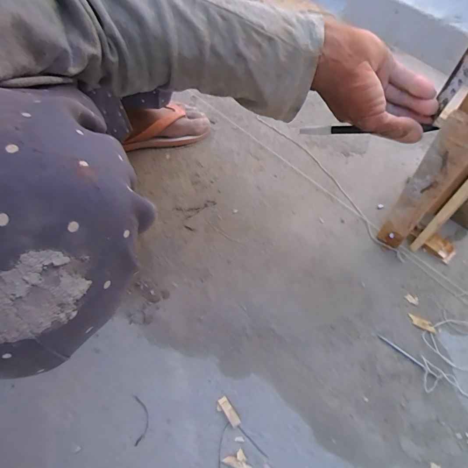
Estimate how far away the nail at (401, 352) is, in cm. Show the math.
Endpoints: (377, 335), (425, 368)
Real size ≈ 7.0 cm
Size in the image = √((425 - 377)² + (368 - 335)²) = 58 px
Focal length ≈ 320 px
Distance = focal length · real size / size in the image = 320 · 7.0 / 58 = 38.6 cm
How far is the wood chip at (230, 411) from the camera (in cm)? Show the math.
Endpoints: (219, 398), (237, 426)
Real size ≈ 3.7 cm
Size in the image = √((237 - 219)² + (426 - 398)²) = 33 px
Distance = focal length · real size / size in the image = 320 · 3.7 / 33 = 35.9 cm
